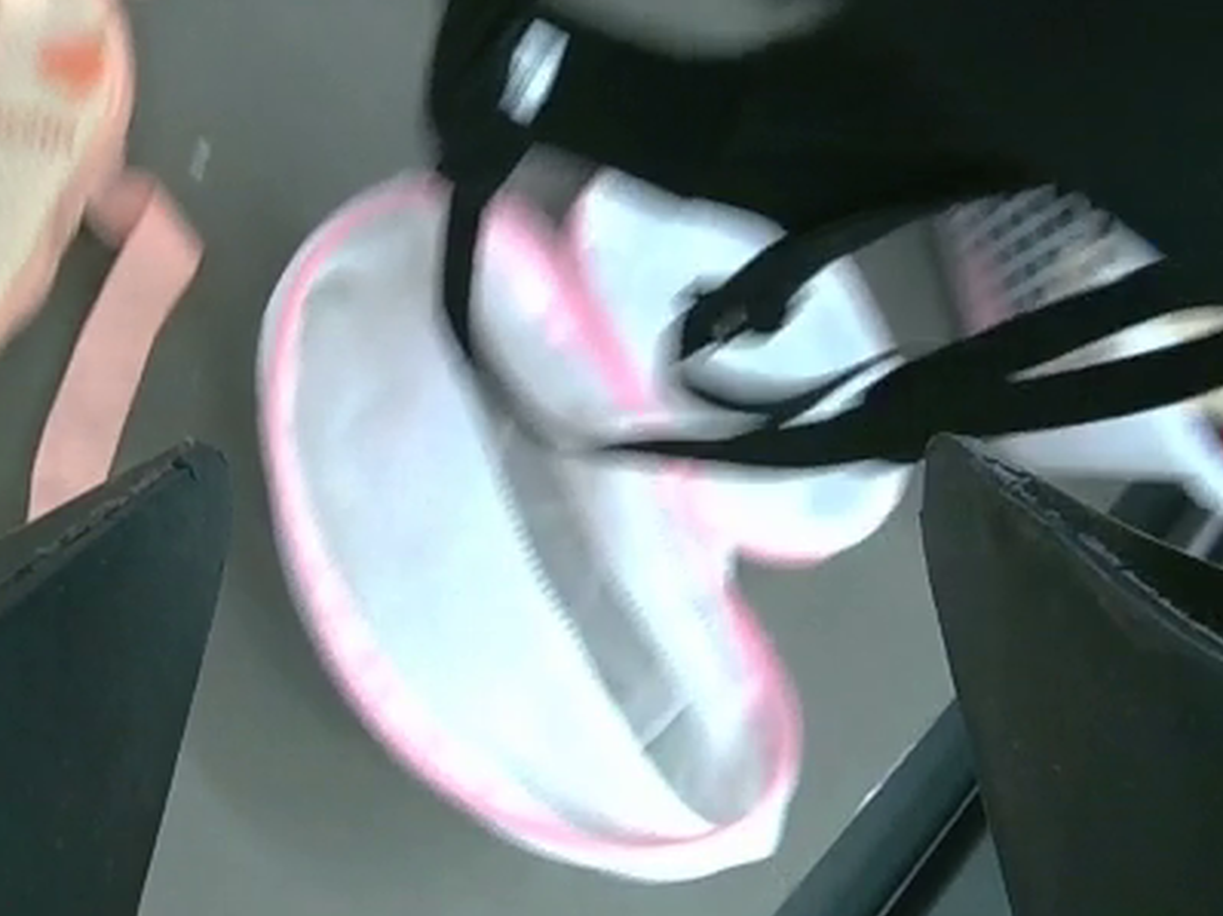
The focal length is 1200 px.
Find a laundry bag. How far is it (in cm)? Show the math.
Position in the image: (522, 611)
Edges: (275, 296), (727, 864)
Size in pixels = √((727 − 275)² + (864 − 296)²) = 726 px
True size ≈ 17.7 cm
Distance = focal length × true size ÷ size in pixels = 1200 × 17.7 ÷ 726 = 29.3 cm
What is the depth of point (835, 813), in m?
0.408
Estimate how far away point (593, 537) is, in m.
0.336
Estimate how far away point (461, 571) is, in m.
0.298
